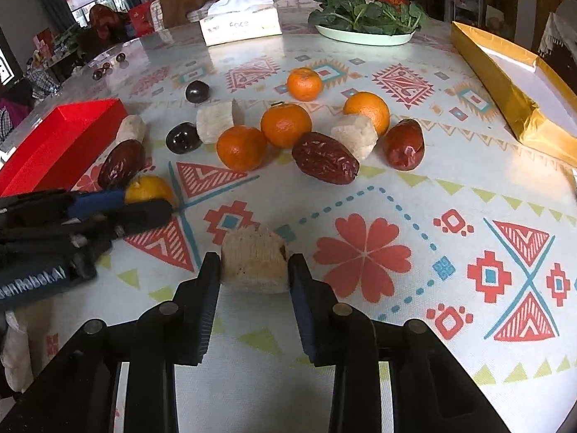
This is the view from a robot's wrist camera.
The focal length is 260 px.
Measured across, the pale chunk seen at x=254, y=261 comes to 3.0cm.
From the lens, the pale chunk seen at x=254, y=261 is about 10.7cm away.
